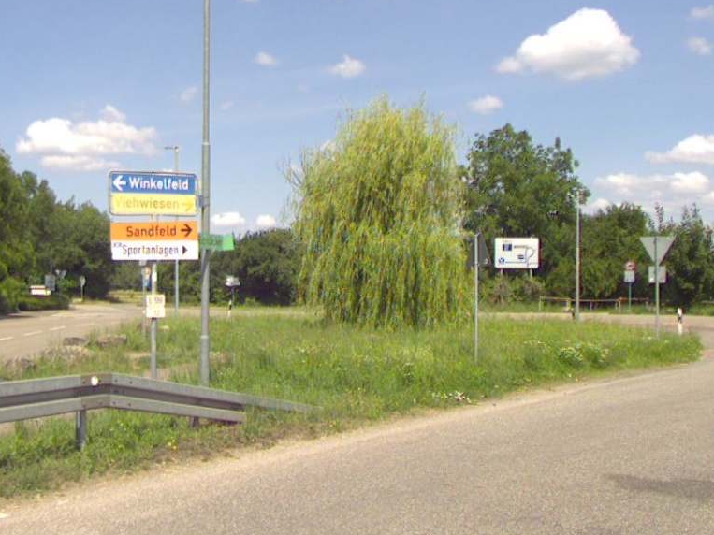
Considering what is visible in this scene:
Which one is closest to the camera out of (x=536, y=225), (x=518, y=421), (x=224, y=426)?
(x=224, y=426)

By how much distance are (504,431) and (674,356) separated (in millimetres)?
14485

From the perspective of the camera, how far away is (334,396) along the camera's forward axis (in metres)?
11.7

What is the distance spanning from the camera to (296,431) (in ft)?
32.5

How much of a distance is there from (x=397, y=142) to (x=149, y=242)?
29316 mm

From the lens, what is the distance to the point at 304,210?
38.9 metres

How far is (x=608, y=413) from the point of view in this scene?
12.6m

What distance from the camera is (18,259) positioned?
183 feet

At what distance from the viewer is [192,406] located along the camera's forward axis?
9220 millimetres

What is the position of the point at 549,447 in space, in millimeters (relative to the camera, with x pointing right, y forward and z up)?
(1822, 9563, -1690)

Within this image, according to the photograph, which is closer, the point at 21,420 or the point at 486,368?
the point at 21,420

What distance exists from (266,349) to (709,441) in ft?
26.3

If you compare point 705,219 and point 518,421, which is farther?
point 705,219

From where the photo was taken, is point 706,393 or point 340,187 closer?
point 706,393

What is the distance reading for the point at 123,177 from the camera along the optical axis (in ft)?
32.3

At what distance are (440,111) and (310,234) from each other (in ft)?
24.1

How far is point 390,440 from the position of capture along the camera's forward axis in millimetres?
9820

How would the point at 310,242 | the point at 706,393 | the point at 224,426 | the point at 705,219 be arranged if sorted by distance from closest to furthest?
the point at 224,426, the point at 706,393, the point at 310,242, the point at 705,219

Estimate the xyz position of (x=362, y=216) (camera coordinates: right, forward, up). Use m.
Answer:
(0.12, 38.12, 1.96)

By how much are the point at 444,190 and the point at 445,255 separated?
4.21 m

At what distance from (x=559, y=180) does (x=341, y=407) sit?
2820 inches

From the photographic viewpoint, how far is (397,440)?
32.2 ft

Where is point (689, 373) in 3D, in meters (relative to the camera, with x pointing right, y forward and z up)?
(6.31, 19.69, -2.00)
